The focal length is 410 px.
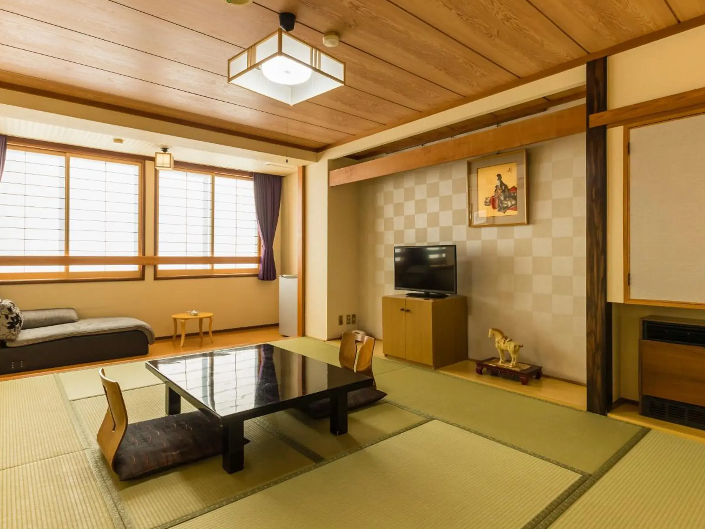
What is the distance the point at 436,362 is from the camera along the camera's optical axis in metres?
4.23

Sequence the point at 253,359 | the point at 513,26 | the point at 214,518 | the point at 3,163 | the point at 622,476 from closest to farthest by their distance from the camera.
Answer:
the point at 214,518 < the point at 622,476 < the point at 513,26 < the point at 253,359 < the point at 3,163

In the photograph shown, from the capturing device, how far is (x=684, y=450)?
97.6 inches

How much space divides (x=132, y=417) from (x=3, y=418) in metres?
0.89

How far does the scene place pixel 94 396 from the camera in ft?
10.8

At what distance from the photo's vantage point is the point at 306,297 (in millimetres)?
5951

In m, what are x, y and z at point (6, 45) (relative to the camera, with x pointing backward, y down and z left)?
(-2.71, -1.49, 2.36)

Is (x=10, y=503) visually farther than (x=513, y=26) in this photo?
No

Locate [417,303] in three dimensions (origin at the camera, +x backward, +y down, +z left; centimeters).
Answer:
(-438, 41, -68)

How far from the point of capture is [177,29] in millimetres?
2553

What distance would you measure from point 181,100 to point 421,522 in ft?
12.5

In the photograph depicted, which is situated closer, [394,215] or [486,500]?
[486,500]

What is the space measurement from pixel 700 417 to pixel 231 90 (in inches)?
168

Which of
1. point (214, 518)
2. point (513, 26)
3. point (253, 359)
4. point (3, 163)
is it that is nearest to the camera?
point (214, 518)

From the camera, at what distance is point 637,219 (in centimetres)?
291

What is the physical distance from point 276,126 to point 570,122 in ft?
9.52

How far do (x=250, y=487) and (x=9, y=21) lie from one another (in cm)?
307

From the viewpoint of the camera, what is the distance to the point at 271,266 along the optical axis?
22.6 feet

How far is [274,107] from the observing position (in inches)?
156

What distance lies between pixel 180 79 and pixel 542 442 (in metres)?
3.73

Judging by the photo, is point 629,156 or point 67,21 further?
point 629,156

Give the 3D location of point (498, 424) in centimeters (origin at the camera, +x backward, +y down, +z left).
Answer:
(-282, 109, -99)

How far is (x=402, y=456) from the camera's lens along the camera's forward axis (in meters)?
2.36
